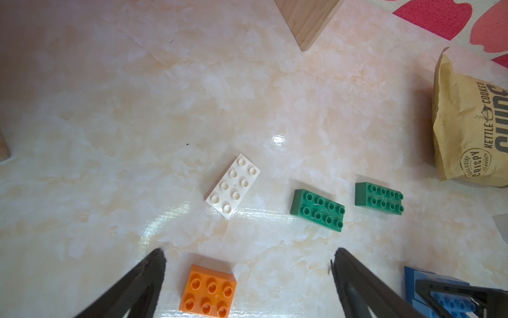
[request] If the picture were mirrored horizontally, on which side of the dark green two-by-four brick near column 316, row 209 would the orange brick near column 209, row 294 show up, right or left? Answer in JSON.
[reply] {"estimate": "right"}
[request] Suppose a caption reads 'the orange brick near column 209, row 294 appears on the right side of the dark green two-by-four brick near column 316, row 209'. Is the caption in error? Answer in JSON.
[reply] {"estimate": "yes"}
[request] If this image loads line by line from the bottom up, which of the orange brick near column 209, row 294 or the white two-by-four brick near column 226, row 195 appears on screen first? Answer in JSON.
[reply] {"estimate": "the orange brick"}
